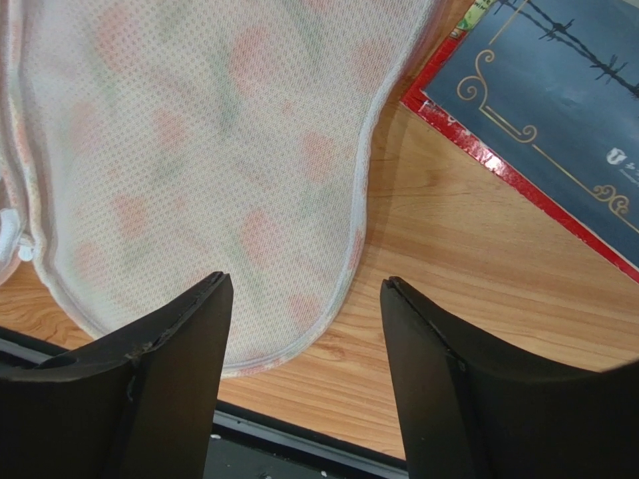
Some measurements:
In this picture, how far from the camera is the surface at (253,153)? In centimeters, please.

20.4

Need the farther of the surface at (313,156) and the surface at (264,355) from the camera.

surface at (264,355)

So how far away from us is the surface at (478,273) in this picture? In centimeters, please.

20.2

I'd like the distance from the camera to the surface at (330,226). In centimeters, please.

20.9

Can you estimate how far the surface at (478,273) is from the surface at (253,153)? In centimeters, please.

12.0

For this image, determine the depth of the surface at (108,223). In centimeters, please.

22.8

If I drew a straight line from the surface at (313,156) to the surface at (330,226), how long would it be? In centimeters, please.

3.5

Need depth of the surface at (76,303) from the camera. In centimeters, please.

24.5

